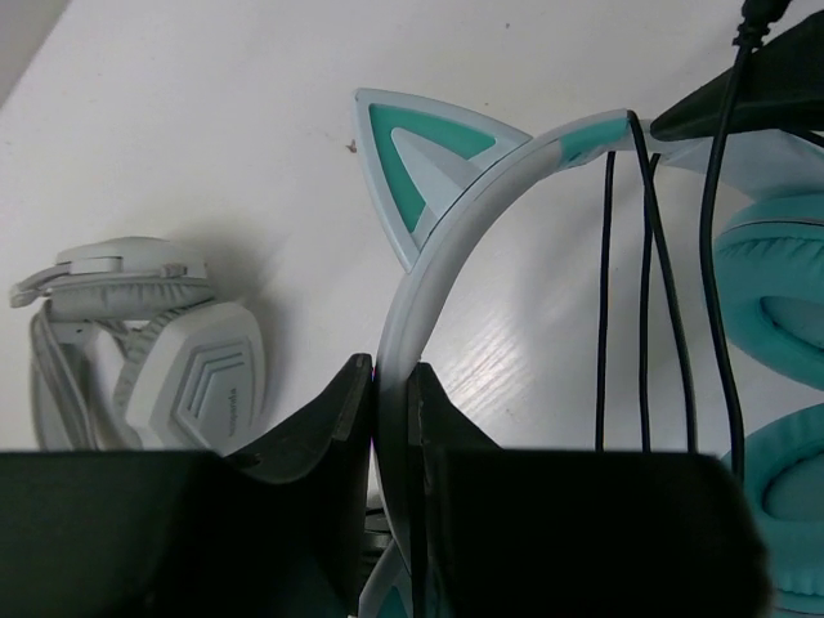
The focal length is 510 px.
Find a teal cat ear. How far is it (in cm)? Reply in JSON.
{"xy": [425, 148], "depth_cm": 13.9}
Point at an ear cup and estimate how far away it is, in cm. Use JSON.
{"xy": [770, 245], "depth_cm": 15.8}
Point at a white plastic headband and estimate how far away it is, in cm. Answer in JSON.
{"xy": [442, 187], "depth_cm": 13.9}
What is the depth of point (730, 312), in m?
0.180
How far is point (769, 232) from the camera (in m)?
0.158
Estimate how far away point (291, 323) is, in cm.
36.8
